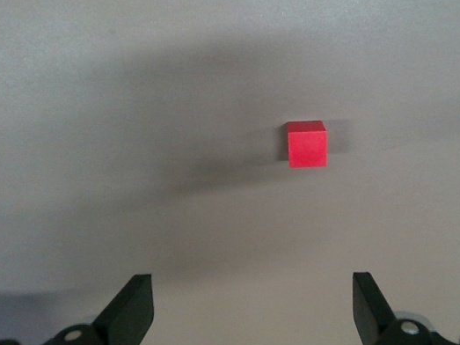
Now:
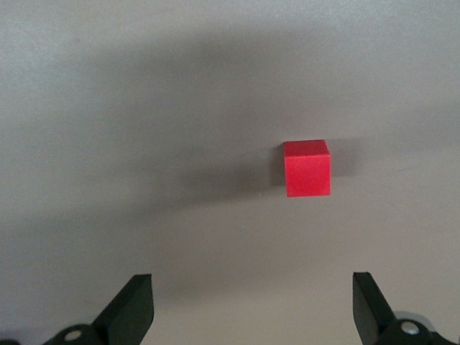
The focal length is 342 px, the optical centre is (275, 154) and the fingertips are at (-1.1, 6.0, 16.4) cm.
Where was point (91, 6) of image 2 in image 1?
[127, 2]
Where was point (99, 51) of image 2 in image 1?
[131, 42]
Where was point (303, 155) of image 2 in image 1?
[303, 131]
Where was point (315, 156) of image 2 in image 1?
[314, 132]
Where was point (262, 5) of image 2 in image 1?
[271, 4]
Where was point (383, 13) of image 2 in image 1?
[372, 13]
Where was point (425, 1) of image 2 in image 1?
[407, 3]
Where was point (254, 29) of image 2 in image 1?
[263, 24]
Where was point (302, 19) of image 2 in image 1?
[304, 17]
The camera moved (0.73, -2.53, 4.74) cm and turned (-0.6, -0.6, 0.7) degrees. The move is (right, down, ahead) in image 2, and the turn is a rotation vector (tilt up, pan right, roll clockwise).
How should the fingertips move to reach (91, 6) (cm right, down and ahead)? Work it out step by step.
In image 1: (127, 2)
Lens distortion: small
With the camera's turn undone = (127, 2) rotated by (0.6, 0.6, -0.7) degrees = (129, 0)
Shift in x = 129 - 91 = 38 px
Pixels from centre = 129 - 275 = -146 px
Depth = (focal length × move right - pixels from centre × move ahead) / shift = (342 × 0.73 - (-146) × 4.74) / 38 = (249.66 - (-692.04)) / 38 = 941.7 / 38 = 24.8 cm
Right of the camera ≈ -13.5 cm
Down from the camera ≈ -10.9 cm
From the fingertips = (right, down, depth) - fingertips = (-13.5, -10.9, 24.8) - (-1.1, 6.0, 16.4) = (-12.4, -16.9, 8.4) cm
Between the fingers? no
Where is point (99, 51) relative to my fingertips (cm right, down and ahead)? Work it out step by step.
In image 1: (131, 42)
Lens distortion: small
With the camera's turn undone = (131, 42) rotated by (0.6, 0.6, -0.7) degrees = (133, 40)
Shift in x = 133 - 99 = 34 px
Pixels from centre = 133 - 275 = -142 px
Depth = (focal length × move right - pixels from centre × move ahead) / shift = (342 × 0.73 - (-142) × 4.74) / 34 = (249.66 - (-673.08)) / 34 = 922.74 / 34 = 27.1 cm
Right of the camera ≈ -14.1 cm
Down from the camera ≈ -8.3 cm
From the fingertips = (right, down, depth) - fingertips = (-14.1, -8.3, 27.1) - (-1.1, 6.0, 16.4) = (-13.0, -14.3, 10.7) cm
Between the fingers? no
